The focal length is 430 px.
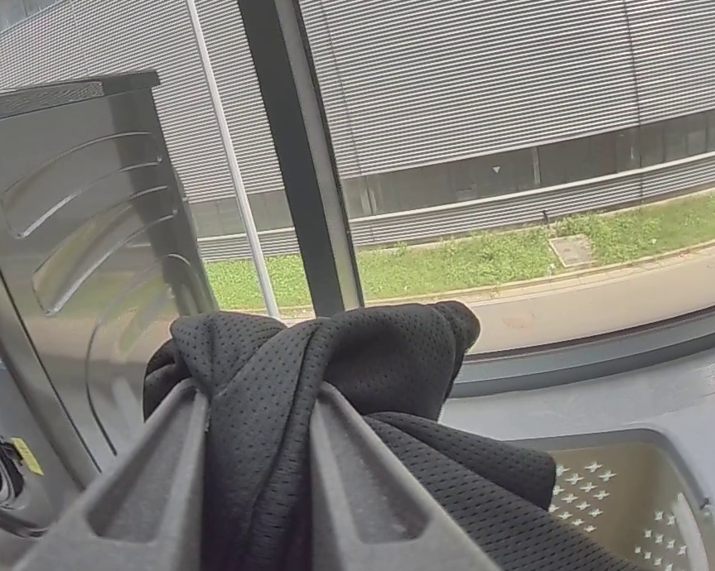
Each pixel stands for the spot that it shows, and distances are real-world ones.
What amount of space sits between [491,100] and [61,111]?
0.74 metres

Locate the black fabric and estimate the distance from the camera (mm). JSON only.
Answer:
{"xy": [295, 381], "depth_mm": 89}

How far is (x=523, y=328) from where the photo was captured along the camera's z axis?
3.469ft

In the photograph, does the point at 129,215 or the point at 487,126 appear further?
the point at 487,126

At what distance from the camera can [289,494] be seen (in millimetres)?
78

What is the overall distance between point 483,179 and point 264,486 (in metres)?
0.88

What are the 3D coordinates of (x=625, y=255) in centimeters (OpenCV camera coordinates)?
(60.9, -3.5, 95.0)

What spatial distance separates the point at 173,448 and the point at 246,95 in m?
0.81

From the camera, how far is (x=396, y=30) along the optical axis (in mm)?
725

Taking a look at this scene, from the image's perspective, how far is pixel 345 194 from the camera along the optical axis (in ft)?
2.99

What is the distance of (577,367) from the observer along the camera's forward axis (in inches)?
39.97

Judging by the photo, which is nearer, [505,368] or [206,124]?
[206,124]

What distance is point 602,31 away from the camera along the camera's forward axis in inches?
27.46

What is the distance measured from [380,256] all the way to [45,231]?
736 mm

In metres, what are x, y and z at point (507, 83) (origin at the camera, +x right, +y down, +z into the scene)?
(0.303, -0.363, 0.765)

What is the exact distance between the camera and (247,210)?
2.912ft

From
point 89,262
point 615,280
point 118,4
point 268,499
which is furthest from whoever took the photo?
point 615,280

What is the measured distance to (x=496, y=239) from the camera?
37.29 inches
